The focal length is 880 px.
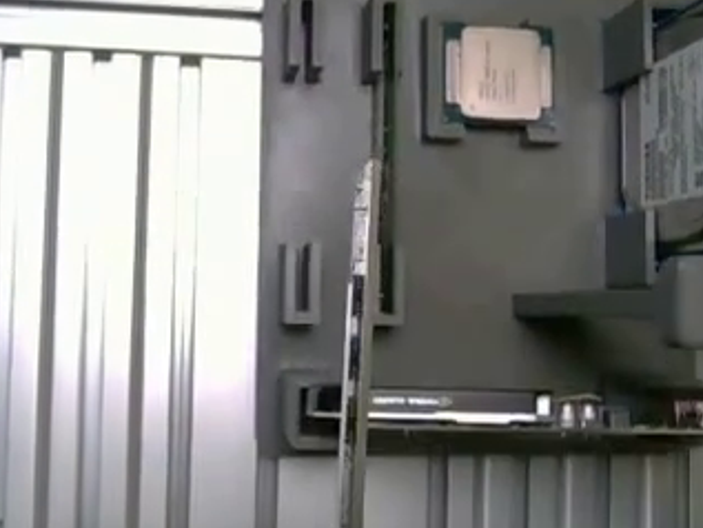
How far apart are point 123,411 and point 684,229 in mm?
248

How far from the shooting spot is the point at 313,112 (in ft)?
1.28

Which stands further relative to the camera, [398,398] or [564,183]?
[564,183]

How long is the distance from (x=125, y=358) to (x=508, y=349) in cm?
17.3

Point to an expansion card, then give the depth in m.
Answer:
(544, 415), 0.326 m

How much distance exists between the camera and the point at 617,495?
0.42m

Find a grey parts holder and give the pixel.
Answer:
(455,285)

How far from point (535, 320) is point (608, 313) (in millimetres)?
90

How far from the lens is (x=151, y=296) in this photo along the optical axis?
15.19 inches

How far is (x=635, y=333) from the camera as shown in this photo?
416 millimetres

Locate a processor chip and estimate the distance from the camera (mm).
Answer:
(495, 78), 395 mm

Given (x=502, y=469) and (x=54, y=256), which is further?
(x=502, y=469)

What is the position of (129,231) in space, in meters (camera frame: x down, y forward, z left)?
(-0.014, 0.386, 0.100)

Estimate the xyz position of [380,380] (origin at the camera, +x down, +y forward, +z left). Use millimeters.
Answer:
(52, 390, -12)

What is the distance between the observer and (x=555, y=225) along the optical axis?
1.351 feet

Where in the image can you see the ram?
(358, 396)

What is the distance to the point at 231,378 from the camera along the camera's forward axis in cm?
38.9

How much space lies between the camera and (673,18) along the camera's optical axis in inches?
14.98

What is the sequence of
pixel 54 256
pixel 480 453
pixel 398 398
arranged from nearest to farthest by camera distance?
pixel 398 398 → pixel 54 256 → pixel 480 453

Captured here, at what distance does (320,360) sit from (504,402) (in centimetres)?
9.3

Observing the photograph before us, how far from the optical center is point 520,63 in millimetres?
398
